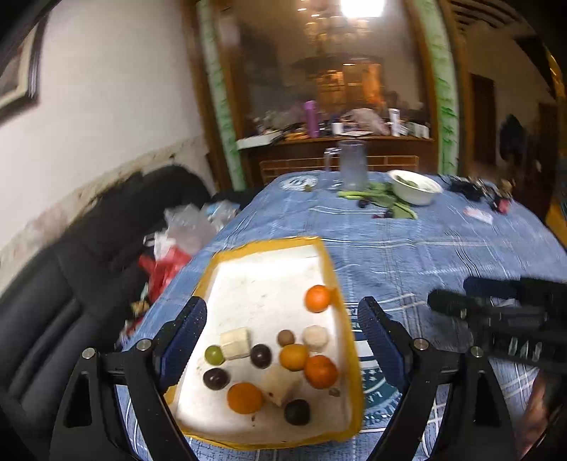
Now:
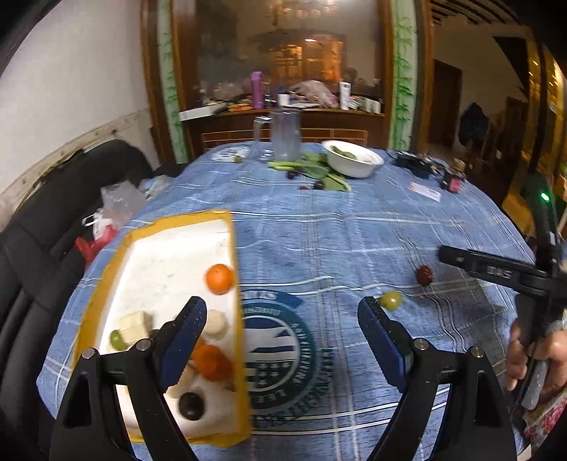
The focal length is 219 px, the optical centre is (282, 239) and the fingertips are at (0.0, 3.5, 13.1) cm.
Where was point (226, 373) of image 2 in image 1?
[333, 380]
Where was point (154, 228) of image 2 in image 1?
[243, 251]
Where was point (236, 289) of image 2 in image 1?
[338, 307]
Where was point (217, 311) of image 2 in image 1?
[319, 327]
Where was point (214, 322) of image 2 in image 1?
[318, 336]
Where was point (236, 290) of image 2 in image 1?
[338, 308]
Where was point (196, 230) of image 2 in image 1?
[286, 254]
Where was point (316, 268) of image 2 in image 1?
[401, 287]
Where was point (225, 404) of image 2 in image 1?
[330, 407]
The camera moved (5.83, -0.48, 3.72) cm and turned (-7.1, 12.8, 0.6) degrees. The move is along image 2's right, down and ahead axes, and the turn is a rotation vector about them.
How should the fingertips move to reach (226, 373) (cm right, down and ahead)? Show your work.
Match in image 1: (333, 380)
Lens distortion: too large to triangulate
Estimated depth: about 15.6 cm
Right of the camera: about -4.8 cm
Down from the camera: about 11.4 cm
From the fingertips = (right, down, depth) - fingertips = (-4.8, 11.4, 15.6) - (0.0, 3.5, 13.1) = (-4.8, 7.9, 2.5) cm
Would the fingertips close on that exact spot? no
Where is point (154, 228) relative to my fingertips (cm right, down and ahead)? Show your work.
Match in image 1: (243, 251)
Lens distortion: too large to triangulate
Estimated depth: about 30.2 cm
Right of the camera: about -20.2 cm
Down from the camera: about -1.7 cm
From the fingertips = (right, down, depth) - fingertips = (-20.2, -1.7, 30.2) - (0.0, 3.5, 13.1) = (-20.2, -5.2, 17.1) cm
Would the fingertips close on that exact spot? no
